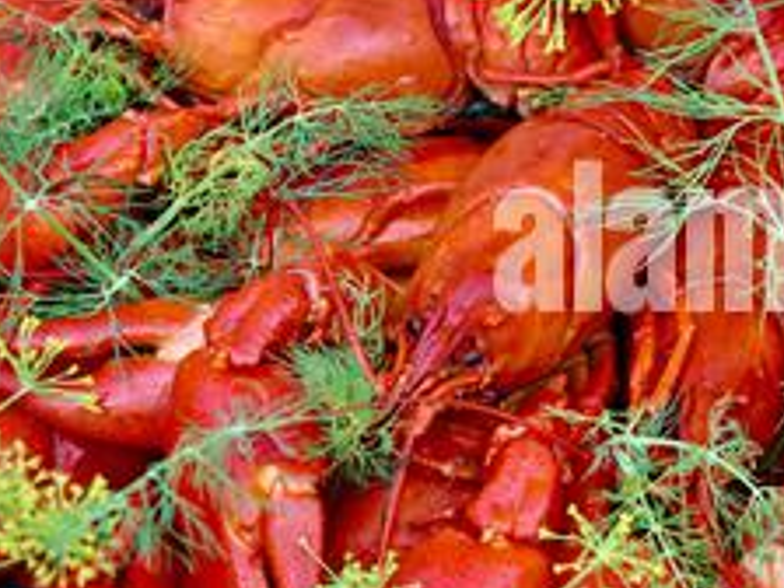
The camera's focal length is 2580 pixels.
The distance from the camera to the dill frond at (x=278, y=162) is 0.45 m.
